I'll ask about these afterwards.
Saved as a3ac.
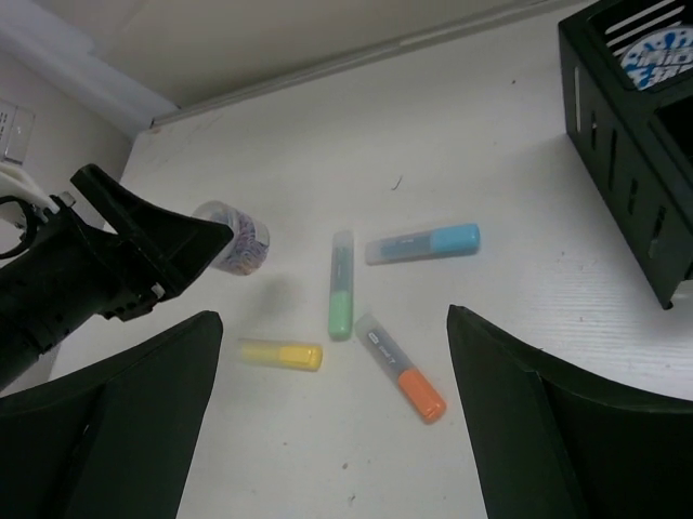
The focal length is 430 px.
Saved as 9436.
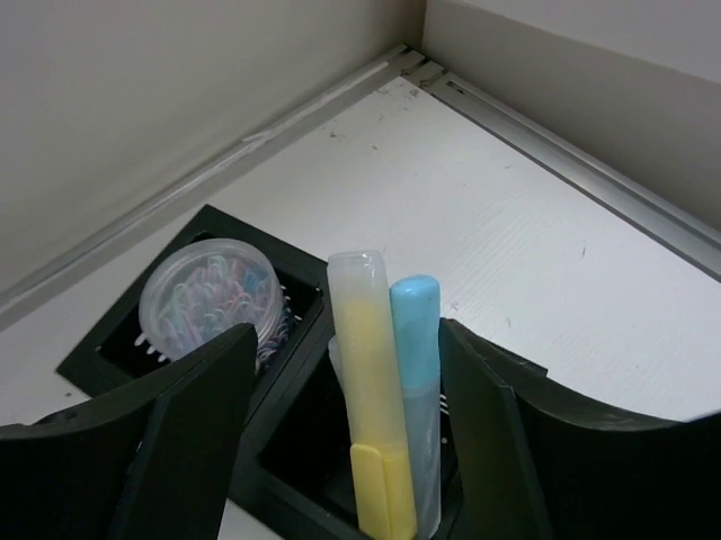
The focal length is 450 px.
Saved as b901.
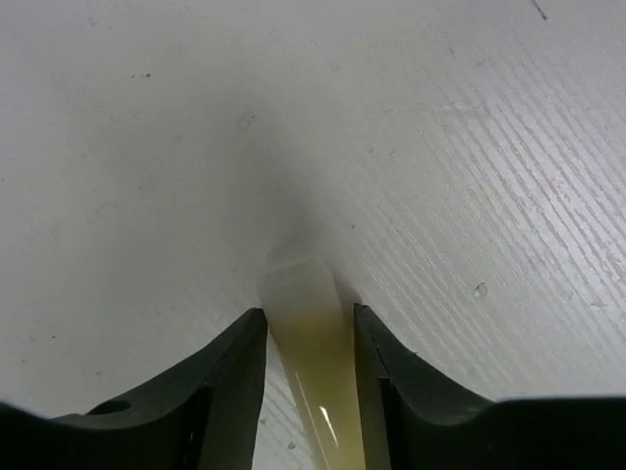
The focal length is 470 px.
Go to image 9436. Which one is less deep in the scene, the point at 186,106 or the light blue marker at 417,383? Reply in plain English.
Should be the light blue marker at 417,383.
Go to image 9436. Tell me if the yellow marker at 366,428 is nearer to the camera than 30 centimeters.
Yes.
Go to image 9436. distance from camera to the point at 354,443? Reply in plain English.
That's 16.3 centimeters.
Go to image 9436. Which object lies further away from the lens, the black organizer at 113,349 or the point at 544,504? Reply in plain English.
The black organizer at 113,349 is further away.
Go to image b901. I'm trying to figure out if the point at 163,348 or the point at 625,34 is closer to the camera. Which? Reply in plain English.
The point at 625,34.
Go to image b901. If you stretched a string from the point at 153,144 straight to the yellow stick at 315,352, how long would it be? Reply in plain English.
Around 8.3 centimeters, point to point.
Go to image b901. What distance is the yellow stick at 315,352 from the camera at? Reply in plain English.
The depth is 14.9 centimeters.
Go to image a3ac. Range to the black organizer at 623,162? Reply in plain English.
28.0 centimeters from the camera.
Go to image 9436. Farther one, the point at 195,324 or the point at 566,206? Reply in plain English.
It would be the point at 566,206.
